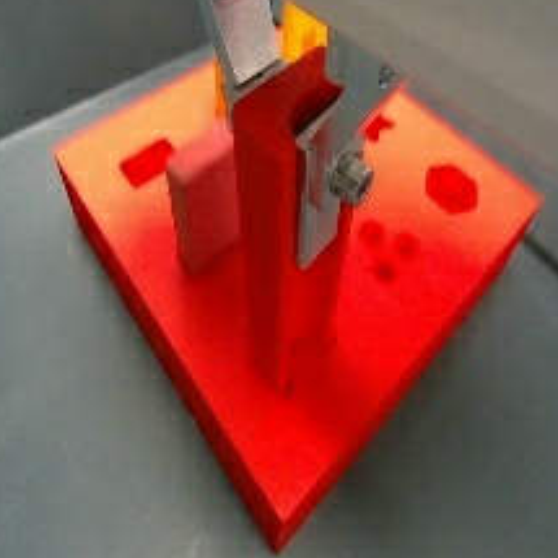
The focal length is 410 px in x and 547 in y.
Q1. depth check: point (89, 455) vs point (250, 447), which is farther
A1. Depth comparison of point (89, 455) and point (250, 447): the farther is point (89, 455).

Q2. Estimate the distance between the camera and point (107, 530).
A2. The photo places point (107, 530) at a depth of 20.0 centimetres.

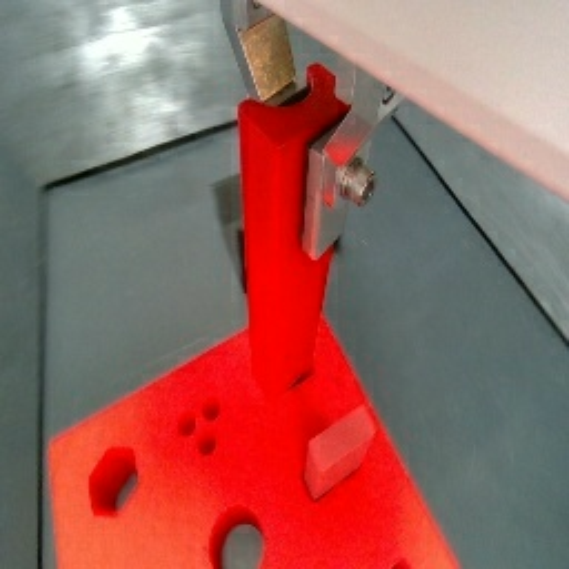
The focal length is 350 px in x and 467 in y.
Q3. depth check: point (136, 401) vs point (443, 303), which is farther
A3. Depth comparison of point (136, 401) and point (443, 303): the farther is point (443, 303).

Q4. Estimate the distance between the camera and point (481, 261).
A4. The photo places point (481, 261) at a depth of 39.9 centimetres.

